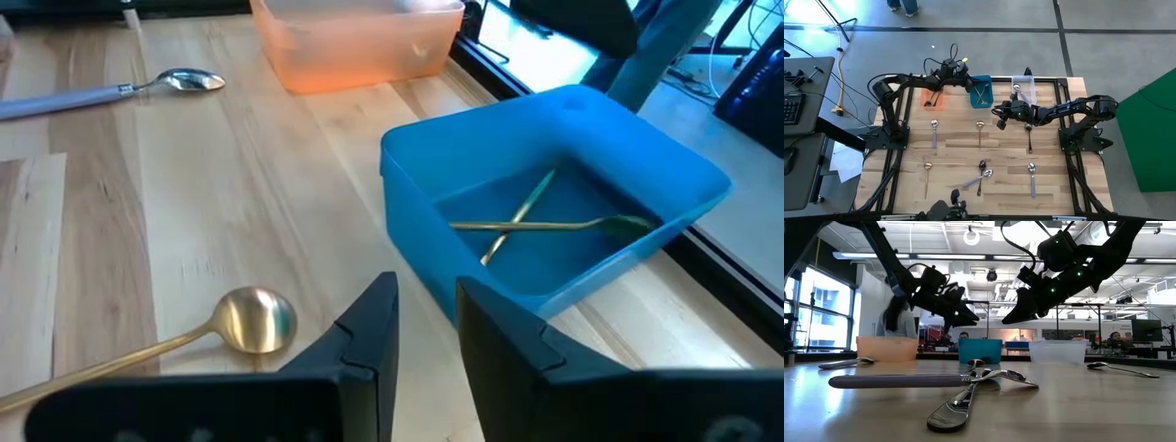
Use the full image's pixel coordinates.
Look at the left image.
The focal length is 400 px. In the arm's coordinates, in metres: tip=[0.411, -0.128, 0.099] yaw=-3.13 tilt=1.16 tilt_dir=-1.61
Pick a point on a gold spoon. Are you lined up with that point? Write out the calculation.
Gold spoon: pixel (251, 321)
Spot straight below the gripper: (397, 425)
Offset right in the picture ≈ -0.076 m
Offset up in the picture ≈ 0.043 m
Picture right, in the arm's axes = (cos(yaw), sin(yaw)) = (cos(-3.13), sin(-3.13)) = (-1.000, -0.012)
Picture up, in the arm's axes = (-sin(yaw), cos(yaw)) = (0.012, -1.000)
Move = offset right · picture right + offset up · picture up = -0.076 · (-1.000, -0.012) + 0.043 · (0.012, -1.000) = (0.077, -0.042) m
New position = tip + move = (0.411, -0.128) + (0.077, -0.042) = (0.488, -0.170) m
Length of the move = √(0.077² + (-0.042)²) = 0.088 m
Lined up (within 0.02 m)? 0.088 ≥ 0.02, so no
